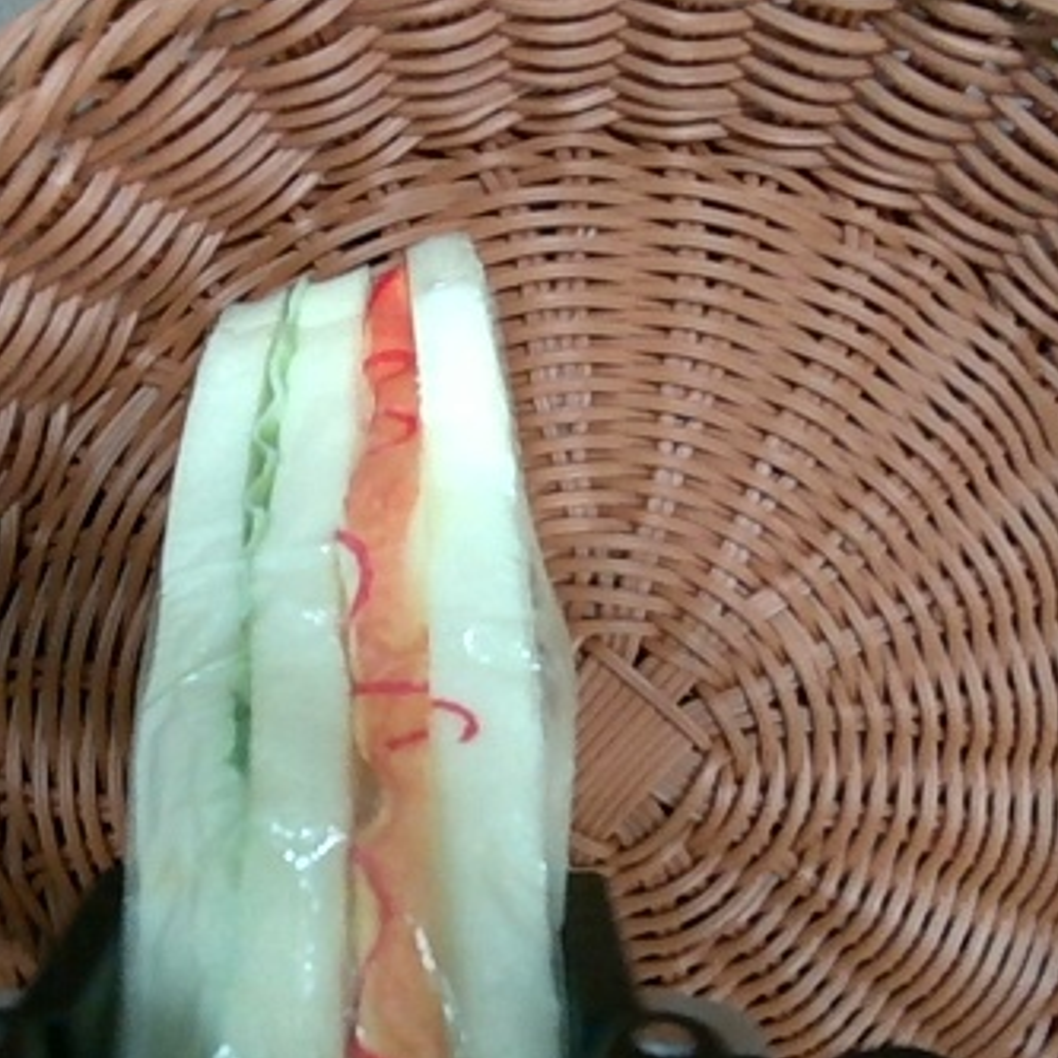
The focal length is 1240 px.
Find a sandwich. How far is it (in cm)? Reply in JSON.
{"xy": [351, 808], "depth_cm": 13.6}
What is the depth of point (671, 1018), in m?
0.118
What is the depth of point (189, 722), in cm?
14.7
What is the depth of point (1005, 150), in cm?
19.9
